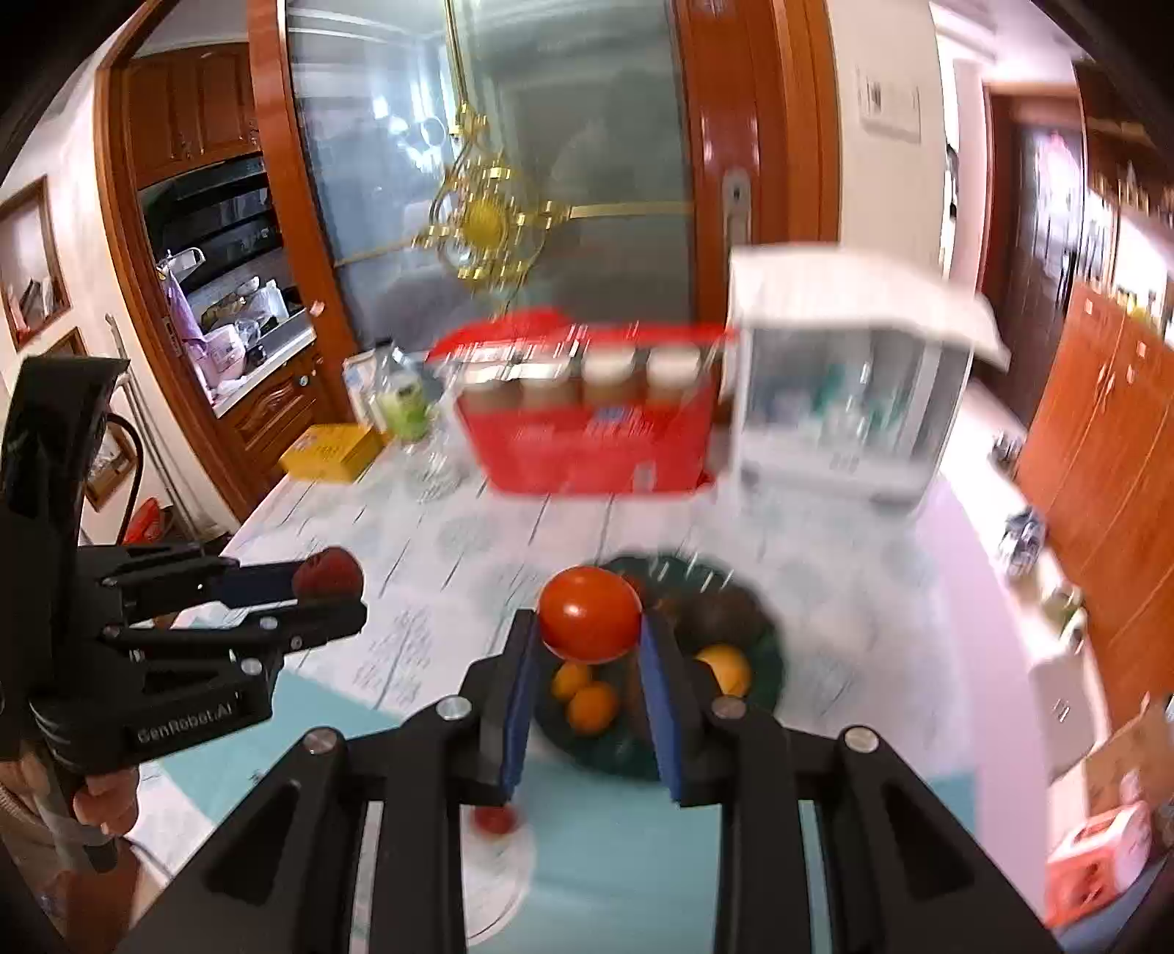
Operator: Between the small red tomato located at x=495, y=823 and the yellow fruit located at x=727, y=664, which has the smaller pixel column number, counting from the image's left edge: the small red tomato located at x=495, y=823 or the yellow fruit located at x=727, y=664?
Robot: The small red tomato.
Operator: If pixel rows were numbered from the bottom of the photo upward, which of the yellow fruit located at x=727, y=664 or the small red tomato located at x=495, y=823 would sit on a higher-numbered row?
Robot: The yellow fruit.
Operator: Reading the photo row by row from the top, which of the smooth red tomato located at x=588, y=610 or the small red tomato located at x=495, y=823 would you reach first?
Robot: The smooth red tomato.
Operator: Which direction, right or left, is a sideways-moving arm going if it passes over the yellow fruit located at x=727, y=664 before the small red tomato located at x=495, y=823?
Robot: Left.
